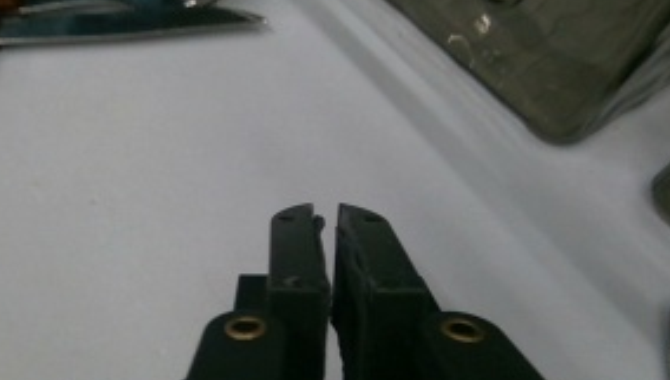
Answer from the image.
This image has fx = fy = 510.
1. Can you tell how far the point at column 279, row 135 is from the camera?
17.2 cm
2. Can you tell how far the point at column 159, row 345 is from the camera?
13.4 cm
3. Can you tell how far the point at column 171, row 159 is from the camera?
16.6 cm
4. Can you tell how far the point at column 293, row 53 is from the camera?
19.2 cm
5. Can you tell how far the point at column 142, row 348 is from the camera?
13.4 cm
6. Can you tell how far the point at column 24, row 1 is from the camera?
19.6 cm
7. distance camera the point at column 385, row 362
6.9 cm
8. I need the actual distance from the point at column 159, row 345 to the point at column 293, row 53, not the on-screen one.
11.5 cm
